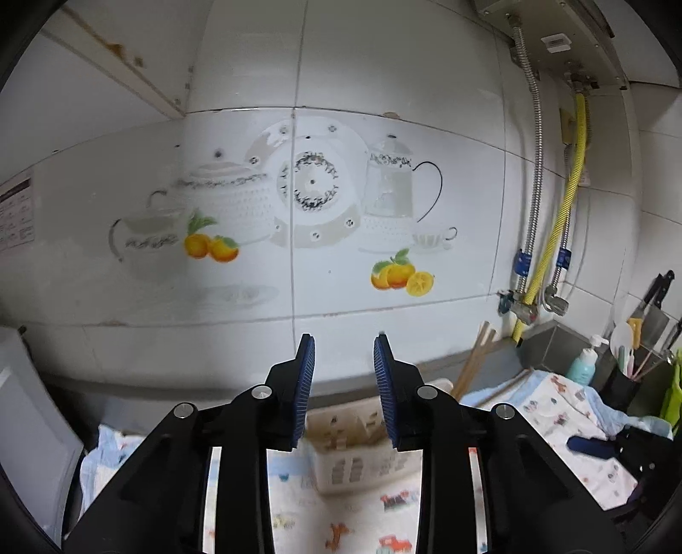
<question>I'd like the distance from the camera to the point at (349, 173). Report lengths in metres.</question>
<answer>Estimated at 0.283 m.</answer>
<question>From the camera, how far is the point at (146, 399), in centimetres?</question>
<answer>Around 26.6 cm.</answer>
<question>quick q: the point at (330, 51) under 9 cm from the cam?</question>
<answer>no</answer>
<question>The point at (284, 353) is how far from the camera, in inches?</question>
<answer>Somewhere near 13.1 in.</answer>
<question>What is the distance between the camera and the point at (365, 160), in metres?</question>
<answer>It's roughly 0.283 m from the lens.</answer>
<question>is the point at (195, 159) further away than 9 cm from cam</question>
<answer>yes</answer>
